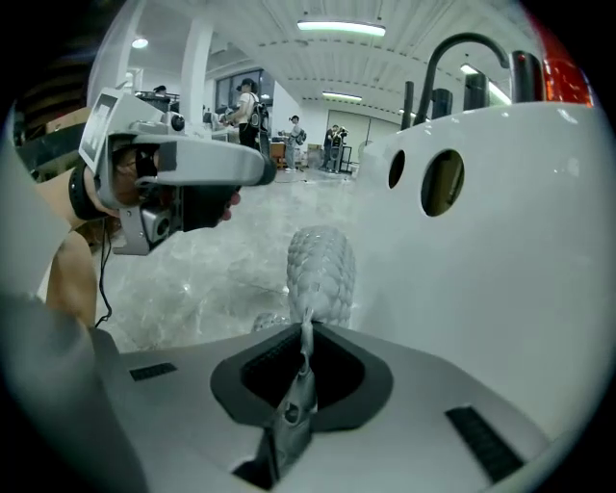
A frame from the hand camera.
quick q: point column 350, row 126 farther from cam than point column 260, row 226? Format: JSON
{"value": true}
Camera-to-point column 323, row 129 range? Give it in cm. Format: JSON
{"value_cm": 479.5}
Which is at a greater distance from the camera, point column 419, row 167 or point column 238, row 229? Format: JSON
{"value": "point column 238, row 229"}
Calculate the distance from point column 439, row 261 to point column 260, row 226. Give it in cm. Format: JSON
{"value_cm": 94.1}
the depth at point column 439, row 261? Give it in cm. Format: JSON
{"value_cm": 15.8}
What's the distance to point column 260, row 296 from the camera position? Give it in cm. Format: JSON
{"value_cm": 51.1}
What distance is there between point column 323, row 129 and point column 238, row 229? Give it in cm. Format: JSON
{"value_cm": 622.7}
